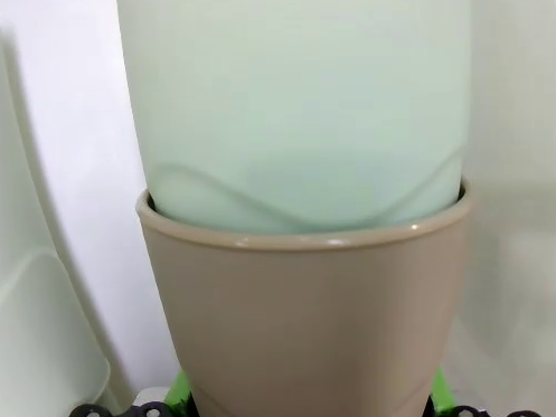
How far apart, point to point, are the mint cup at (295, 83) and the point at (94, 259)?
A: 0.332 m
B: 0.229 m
B
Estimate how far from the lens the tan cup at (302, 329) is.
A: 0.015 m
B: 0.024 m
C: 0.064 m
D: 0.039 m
C
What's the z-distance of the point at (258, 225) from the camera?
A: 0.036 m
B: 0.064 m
B
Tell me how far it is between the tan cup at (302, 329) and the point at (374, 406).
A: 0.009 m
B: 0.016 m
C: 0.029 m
C
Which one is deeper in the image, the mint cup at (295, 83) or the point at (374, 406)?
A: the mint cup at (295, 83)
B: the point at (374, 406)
B
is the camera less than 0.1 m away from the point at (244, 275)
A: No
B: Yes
B
